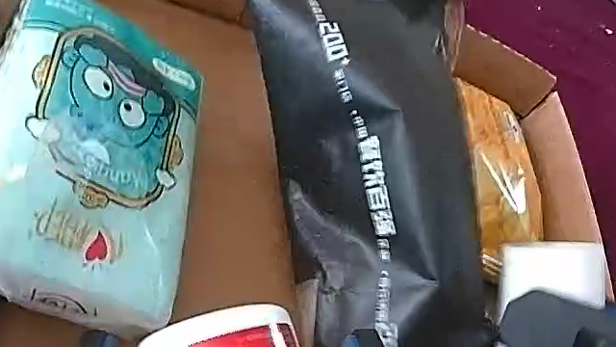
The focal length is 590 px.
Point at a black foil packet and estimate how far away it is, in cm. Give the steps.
Location: (357, 57)
Endpoints: (283, 194), (469, 161)
Size in the image = sqrt((469 - 283)**2 + (194 - 161)**2) = 189 px
Actual size ~ 4.8 cm
Depth = focal length * actual size / size in the image = 590 * 4.8 / 189 = 15.0 cm
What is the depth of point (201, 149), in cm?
16.9
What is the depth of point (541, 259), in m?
0.131
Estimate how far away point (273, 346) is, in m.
0.110
